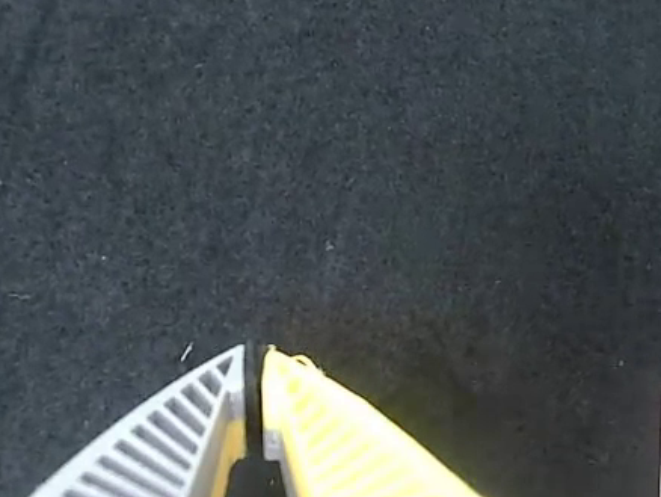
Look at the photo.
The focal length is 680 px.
camera range to the bench at <279, 91> (inches) ... 6.8
pixel <510, 50>/pixel <56, 360> farther from lens ... pixel <510, 50>
pixel <95, 488> / the bench at <279, 91> distance (inches) ... 4.3
pixel <95, 488> vs pixel <113, 126> nearer ... pixel <95, 488>
